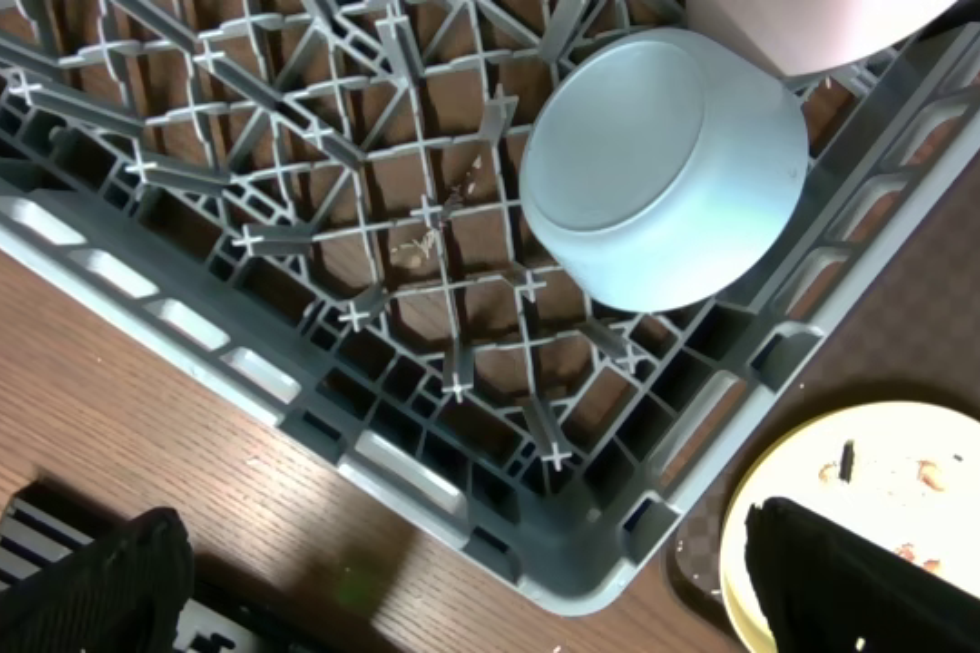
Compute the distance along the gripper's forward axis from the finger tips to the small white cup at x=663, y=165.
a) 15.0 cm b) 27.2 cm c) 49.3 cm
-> a) 15.0 cm
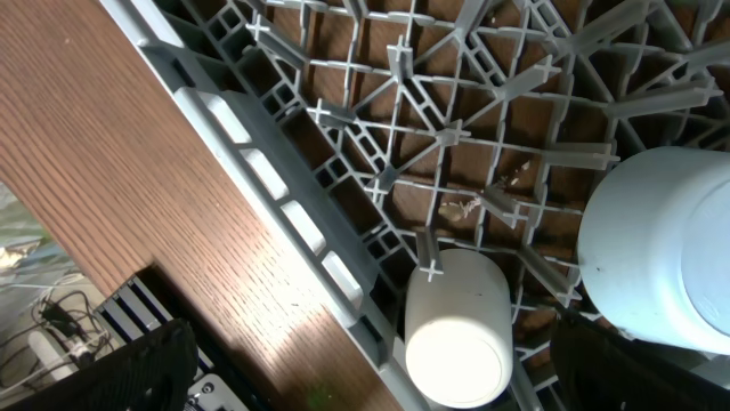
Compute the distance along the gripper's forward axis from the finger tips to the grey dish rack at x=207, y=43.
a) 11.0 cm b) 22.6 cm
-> b) 22.6 cm
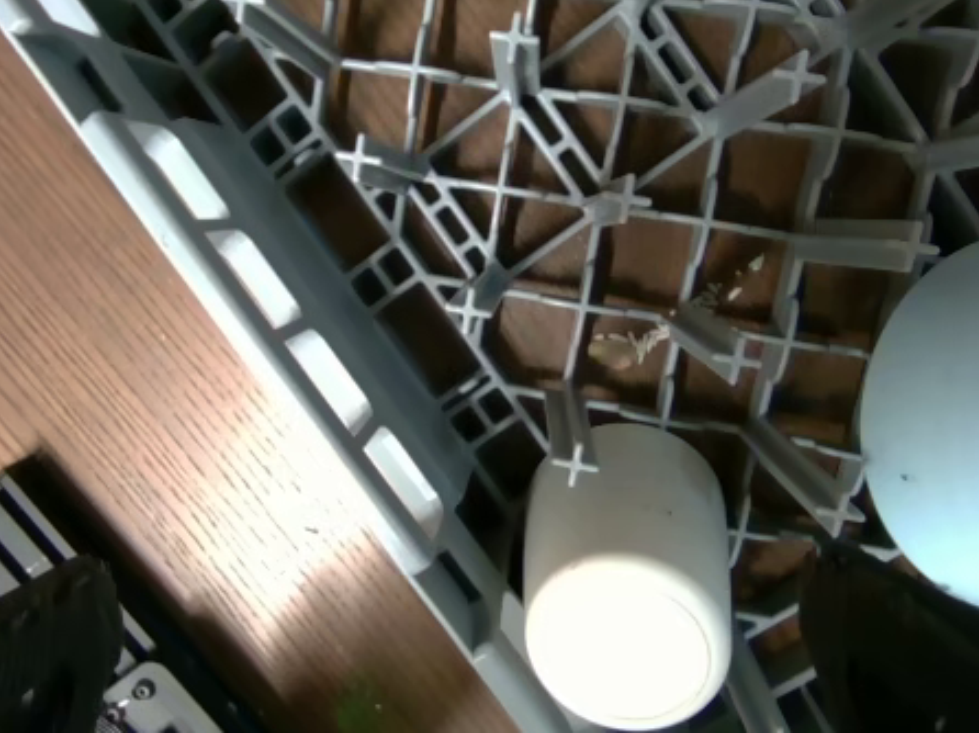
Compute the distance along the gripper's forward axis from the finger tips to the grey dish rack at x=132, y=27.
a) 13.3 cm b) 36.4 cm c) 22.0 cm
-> c) 22.0 cm
